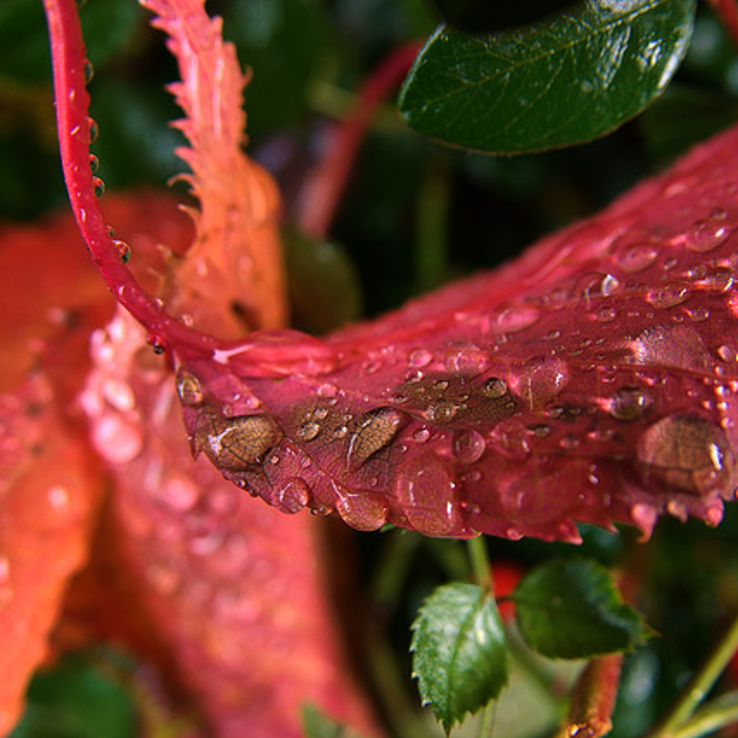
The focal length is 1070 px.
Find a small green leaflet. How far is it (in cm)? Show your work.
Location: (458, 652)
Opposite edges: (448, 731), (460, 583)
Size in the image = √((460 - 448)² + (731 - 583)²) = 148 px
True size ≈ 1.1 cm
Distance from the camera = focal length × true size / size in the image = 1070 × 1.1 / 148 = 8.0 cm
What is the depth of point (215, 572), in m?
0.10
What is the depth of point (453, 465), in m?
0.06
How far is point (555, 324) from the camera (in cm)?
6.9
